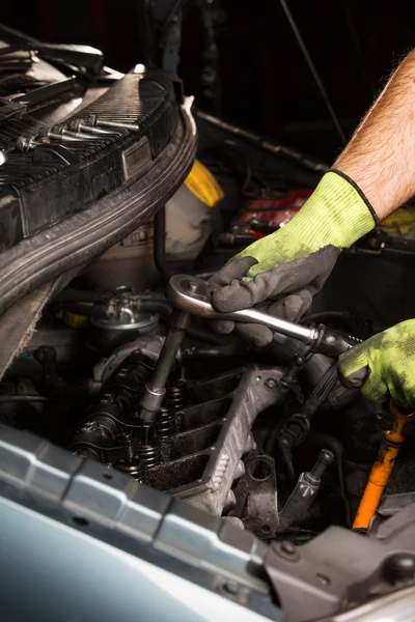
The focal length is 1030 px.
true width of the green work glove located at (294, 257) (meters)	0.1
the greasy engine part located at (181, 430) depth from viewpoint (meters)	1.4
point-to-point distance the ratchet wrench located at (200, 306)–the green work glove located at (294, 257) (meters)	0.2
